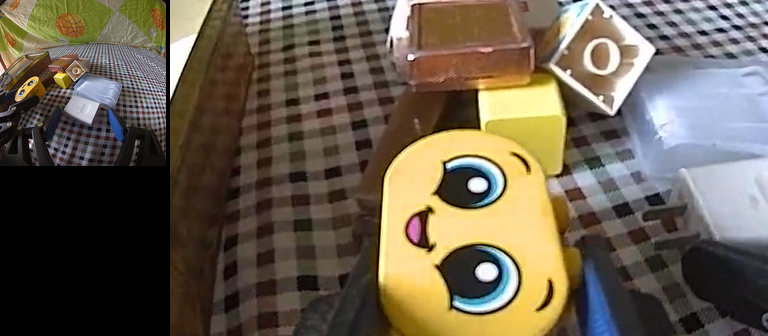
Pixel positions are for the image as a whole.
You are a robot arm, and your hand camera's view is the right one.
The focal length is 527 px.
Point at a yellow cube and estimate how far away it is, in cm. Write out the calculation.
Location: (525, 115)
Edge pixels: (477, 123), (567, 123)
Apparent size = 567 - 477 = 90 px
Physical size ~ 3.0 cm
Depth = focal length * physical size / apparent size = 527 * 3.0 / 90 = 17.6 cm
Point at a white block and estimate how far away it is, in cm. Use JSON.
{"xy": [598, 55], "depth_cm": 18.9}
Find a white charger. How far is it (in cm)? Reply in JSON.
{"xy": [753, 209], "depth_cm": 14.9}
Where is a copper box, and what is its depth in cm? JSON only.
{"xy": [465, 38], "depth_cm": 17.9}
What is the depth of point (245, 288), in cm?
14.6
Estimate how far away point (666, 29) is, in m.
0.28
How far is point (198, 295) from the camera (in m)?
0.14
